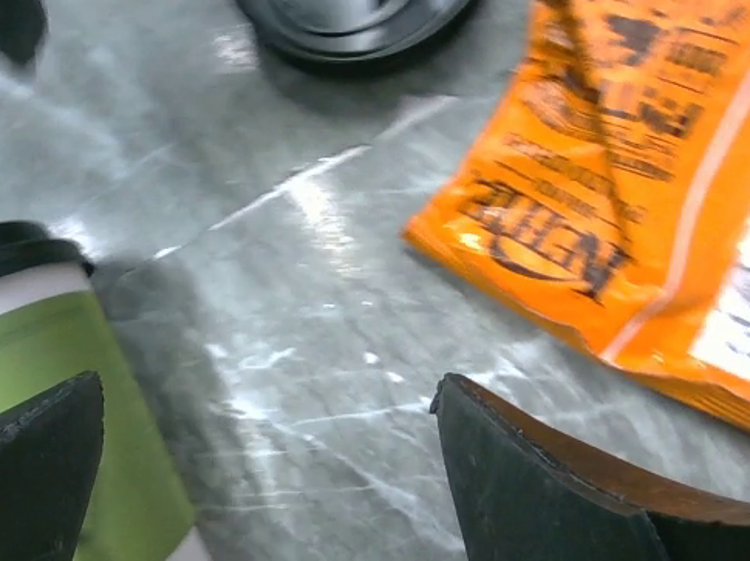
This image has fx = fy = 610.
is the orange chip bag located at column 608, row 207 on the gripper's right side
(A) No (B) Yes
(B) Yes
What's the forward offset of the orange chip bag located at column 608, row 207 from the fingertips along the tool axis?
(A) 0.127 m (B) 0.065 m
(B) 0.065 m
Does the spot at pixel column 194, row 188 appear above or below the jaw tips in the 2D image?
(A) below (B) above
(B) above
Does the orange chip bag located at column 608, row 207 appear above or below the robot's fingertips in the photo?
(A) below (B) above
(B) above
